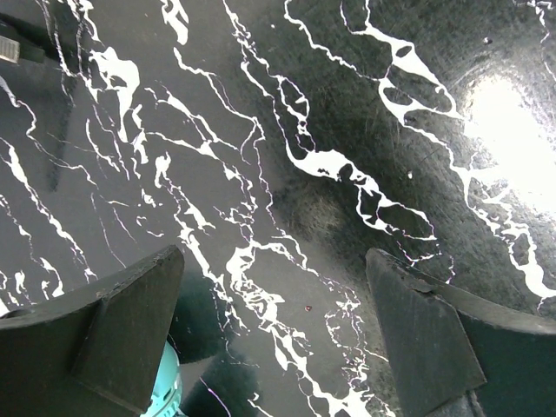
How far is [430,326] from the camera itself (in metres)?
0.089

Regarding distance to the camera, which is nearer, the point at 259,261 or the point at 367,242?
the point at 367,242

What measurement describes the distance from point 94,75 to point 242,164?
4.61 inches

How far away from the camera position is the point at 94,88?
218 millimetres

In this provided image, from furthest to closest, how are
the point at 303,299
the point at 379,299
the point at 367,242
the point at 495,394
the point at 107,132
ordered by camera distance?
the point at 107,132 → the point at 303,299 → the point at 367,242 → the point at 379,299 → the point at 495,394

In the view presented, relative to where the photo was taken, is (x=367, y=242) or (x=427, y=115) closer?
(x=427, y=115)

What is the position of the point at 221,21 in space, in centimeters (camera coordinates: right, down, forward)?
(-3.1, -10.2, 18.0)

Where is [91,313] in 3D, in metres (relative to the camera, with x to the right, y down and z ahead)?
(-0.043, 0.023, 0.077)

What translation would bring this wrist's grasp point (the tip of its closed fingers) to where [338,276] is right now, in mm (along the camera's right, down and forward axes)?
(35, 17, 41)

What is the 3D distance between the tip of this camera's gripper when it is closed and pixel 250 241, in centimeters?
5.7

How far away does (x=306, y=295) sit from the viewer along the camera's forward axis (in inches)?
7.87

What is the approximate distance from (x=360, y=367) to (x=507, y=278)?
9.4 cm

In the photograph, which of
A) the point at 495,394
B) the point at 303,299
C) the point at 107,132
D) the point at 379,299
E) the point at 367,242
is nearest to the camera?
the point at 495,394

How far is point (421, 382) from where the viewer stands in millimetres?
95

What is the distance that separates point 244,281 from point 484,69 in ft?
0.548

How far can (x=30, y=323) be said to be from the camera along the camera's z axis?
0.061m

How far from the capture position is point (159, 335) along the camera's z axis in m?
0.121

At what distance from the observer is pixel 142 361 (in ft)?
0.345

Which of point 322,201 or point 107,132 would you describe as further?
point 107,132

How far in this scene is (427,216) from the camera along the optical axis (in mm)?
167

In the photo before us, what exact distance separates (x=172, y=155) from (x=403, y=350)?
16.7cm

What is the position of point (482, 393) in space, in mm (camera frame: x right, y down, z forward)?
(41, 37, 68)

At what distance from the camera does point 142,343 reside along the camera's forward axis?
0.344ft

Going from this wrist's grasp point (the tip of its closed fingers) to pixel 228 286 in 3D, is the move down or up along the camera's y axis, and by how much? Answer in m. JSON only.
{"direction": "down", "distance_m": 0.028}

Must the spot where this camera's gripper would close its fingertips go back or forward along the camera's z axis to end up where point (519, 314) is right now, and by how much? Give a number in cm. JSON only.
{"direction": "back", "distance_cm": 6.9}

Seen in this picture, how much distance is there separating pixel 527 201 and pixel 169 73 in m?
0.197

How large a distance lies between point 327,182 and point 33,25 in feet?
0.727
